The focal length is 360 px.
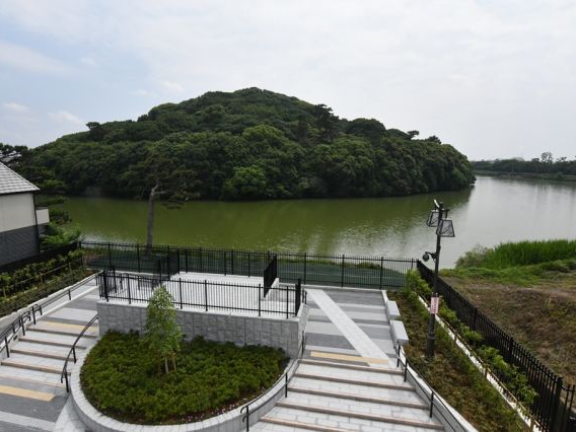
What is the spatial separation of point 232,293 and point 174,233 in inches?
832

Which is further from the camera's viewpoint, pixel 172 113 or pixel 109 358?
pixel 172 113

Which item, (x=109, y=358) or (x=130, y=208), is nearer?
(x=109, y=358)

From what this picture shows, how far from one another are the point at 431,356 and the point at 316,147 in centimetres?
5584

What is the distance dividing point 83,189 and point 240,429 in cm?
6184

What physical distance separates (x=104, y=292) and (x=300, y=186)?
47.8 metres

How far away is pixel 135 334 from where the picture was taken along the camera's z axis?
10.3 meters

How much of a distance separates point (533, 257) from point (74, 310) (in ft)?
77.7

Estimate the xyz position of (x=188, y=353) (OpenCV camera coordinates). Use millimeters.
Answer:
(-2695, 3697, 9462)

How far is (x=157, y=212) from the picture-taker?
139 ft

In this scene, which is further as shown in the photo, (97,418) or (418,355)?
(418,355)

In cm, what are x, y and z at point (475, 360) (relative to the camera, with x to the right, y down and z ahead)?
(483, 373, 939)

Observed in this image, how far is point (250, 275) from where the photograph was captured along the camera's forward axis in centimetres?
1509

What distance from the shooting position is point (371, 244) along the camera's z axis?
27.6 metres

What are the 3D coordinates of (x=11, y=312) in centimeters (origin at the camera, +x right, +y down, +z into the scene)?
(-953, 334, 1187)

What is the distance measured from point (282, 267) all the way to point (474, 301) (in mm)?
8528

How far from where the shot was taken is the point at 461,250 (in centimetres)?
2691

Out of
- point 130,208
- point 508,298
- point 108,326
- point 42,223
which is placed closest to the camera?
point 108,326

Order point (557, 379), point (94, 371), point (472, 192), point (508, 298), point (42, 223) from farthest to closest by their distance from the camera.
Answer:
1. point (472, 192)
2. point (42, 223)
3. point (508, 298)
4. point (94, 371)
5. point (557, 379)

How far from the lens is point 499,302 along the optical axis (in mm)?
14440

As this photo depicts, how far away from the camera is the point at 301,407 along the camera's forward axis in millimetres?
8247

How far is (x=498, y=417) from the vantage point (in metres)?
7.57

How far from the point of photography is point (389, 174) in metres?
63.7
